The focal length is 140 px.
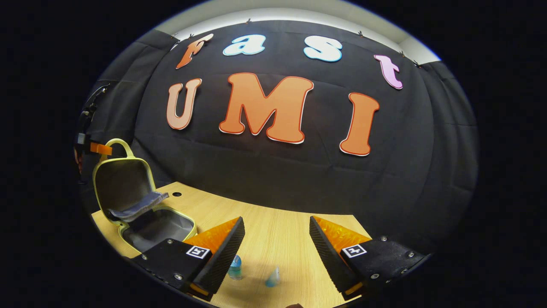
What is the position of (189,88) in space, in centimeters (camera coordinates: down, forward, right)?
(-42.1, 53.9, -45.4)

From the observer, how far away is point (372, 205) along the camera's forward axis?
56.1 cm

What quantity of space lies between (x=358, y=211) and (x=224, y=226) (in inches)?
28.49

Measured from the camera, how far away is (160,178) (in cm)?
68.8

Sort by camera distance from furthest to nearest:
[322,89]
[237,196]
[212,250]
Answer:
[237,196] > [322,89] > [212,250]

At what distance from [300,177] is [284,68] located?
55.1 centimetres

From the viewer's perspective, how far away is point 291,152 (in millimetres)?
555

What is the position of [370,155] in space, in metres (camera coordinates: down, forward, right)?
(-0.011, 0.511, 0.429)

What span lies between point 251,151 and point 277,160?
0.383ft

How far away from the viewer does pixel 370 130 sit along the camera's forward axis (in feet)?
1.603

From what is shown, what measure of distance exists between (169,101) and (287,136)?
2.427ft

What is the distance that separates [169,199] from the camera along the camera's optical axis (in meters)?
0.517

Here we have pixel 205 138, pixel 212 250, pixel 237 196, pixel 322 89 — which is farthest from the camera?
pixel 237 196

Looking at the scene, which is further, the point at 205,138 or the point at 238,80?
the point at 205,138

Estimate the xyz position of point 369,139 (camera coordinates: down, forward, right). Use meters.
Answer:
(-0.092, 0.498, 0.411)

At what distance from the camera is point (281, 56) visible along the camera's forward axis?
472mm

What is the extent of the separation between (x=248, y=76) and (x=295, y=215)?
2.506 feet

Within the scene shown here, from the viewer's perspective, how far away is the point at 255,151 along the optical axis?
1.879 feet

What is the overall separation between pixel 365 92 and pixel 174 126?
979 millimetres

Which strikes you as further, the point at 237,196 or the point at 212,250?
the point at 237,196

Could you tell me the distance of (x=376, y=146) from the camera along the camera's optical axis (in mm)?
499

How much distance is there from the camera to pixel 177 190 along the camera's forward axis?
0.623m

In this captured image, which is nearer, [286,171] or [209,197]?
[286,171]
